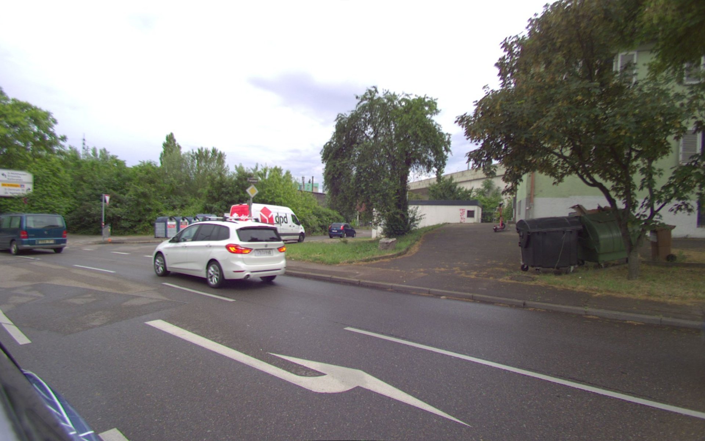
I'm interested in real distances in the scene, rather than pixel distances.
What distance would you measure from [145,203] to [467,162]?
34.4m

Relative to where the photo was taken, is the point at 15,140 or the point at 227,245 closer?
the point at 227,245

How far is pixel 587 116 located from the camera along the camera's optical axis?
22.1 ft

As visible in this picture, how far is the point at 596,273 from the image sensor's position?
29.4 ft

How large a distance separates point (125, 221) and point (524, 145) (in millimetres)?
36716

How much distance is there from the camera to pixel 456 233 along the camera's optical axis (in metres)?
16.4

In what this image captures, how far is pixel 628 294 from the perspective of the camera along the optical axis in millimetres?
7444

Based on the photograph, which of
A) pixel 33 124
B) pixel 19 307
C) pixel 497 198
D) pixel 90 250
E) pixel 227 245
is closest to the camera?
pixel 19 307

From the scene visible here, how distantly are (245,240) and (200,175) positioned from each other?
1423 inches

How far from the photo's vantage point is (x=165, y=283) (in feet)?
31.5

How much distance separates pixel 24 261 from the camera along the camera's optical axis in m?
14.1

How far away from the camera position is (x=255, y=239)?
8.06 meters

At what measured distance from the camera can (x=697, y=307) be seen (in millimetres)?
6297

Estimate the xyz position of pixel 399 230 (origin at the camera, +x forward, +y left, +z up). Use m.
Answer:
(17.83, -2.54, -0.52)

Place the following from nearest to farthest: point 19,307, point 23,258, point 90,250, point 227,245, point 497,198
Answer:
1. point 19,307
2. point 227,245
3. point 23,258
4. point 90,250
5. point 497,198

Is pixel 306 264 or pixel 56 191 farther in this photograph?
pixel 56 191

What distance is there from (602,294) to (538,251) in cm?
196

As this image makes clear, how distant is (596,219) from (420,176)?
41.4ft

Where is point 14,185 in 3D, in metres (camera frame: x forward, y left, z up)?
(26.38, 23.96, 2.38)

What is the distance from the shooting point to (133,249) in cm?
2153

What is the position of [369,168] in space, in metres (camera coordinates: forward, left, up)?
(15.56, -0.97, 2.09)

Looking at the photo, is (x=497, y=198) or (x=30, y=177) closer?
(x=30, y=177)

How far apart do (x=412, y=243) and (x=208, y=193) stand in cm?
2725
